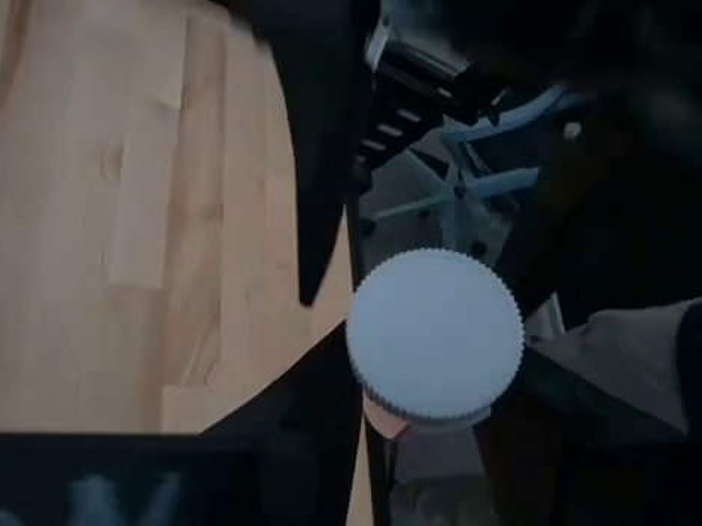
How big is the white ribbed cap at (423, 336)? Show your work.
True span ≈ 2.7 cm
Opposite edges: (346, 336), (522, 336)
Apparent span = 522 − 346 = 176 px
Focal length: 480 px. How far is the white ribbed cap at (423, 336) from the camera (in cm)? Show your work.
Distance = focal length × true span ÷ apparent span = 480 × 2.7 ÷ 176 = 7.4 cm
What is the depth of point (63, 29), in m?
0.429
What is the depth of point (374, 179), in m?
1.921
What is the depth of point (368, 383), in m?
0.071
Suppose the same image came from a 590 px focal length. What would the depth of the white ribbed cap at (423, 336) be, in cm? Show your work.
Distance = focal length × true span ÷ apparent span = 590 × 2.7 ÷ 176 = 9.1 cm
